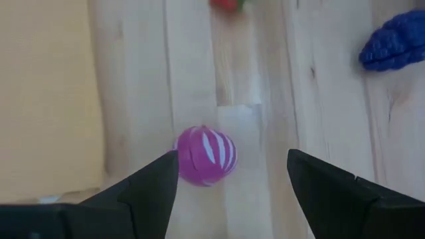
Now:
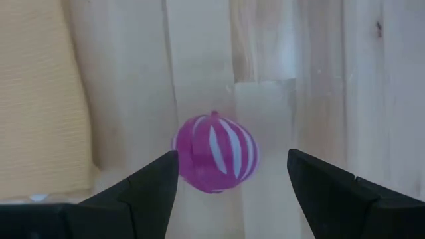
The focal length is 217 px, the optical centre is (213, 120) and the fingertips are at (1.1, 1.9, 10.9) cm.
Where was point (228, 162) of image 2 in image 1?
[217, 159]
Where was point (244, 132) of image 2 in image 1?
[226, 136]
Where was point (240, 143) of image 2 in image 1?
[224, 145]
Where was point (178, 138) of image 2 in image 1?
[178, 141]
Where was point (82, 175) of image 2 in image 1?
[95, 175]
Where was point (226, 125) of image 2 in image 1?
[214, 132]
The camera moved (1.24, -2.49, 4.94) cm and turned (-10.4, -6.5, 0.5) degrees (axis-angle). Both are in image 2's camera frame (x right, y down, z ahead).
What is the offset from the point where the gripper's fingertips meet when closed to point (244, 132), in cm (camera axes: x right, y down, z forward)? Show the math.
In image 1: (226, 136)
Lens distortion: small
With the camera's turn undone = (226, 136) rotated by (10.4, 6.5, -0.5) degrees = (251, 96)
Shift in y = 96 - 132 = -36 px
Pixels from centre = 96 - 120 = -24 px
Depth = (focal length * move down - pixels from centre * move ahead) / shift = (217 * (-2.49) - (-24) * 4.94) / (-36) = (-540.33 - (-118.56)) / (-36) = -421.77 / (-36) = 11.7 cm
Right of the camera = (x - centre x) * depth / focal length = (244 - 213) * 11.7 / 217 = 1.7 cm
Down from the camera = (y - centre y) * depth / focal length = (132 - 120) * 11.7 / 217 = 0.6 cm
Offset = (right, down, depth) - fingertips = (1.7, 0.6, 11.7) - (1.1, 1.9, 10.9) = (0.6, -1.3, 0.8) cm
Would closing now pinch that exact spot? maybe
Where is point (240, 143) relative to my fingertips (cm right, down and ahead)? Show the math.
In image 1: (224, 145)
Lens distortion: small
With the camera's turn undone = (224, 145) rotated by (10.4, 6.5, -0.5) degrees = (249, 105)
Shift in y = 105 - 143 = -38 px
Pixels from centre = 105 - 120 = -15 px
Depth = (focal length * move down - pixels from centre * move ahead) / shift = (217 * (-2.49) - (-15) * 4.94) / (-38) = (-540.33 - (-74.1)) / (-38) = -466.23 / (-38) = 12.3 cm
Right of the camera = (x - centre x) * depth / focal length = (240 - 213) * 12.3 / 217 = 1.5 cm
Down from the camera = (y - centre y) * depth / focal length = (143 - 120) * 12.3 / 217 = 1.3 cm
Offset = (right, down, depth) - fingertips = (1.5, 1.3, 12.3) - (1.1, 1.9, 10.9) = (0.4, -0.6, 1.4) cm
Would closing now pinch that exact spot? maybe
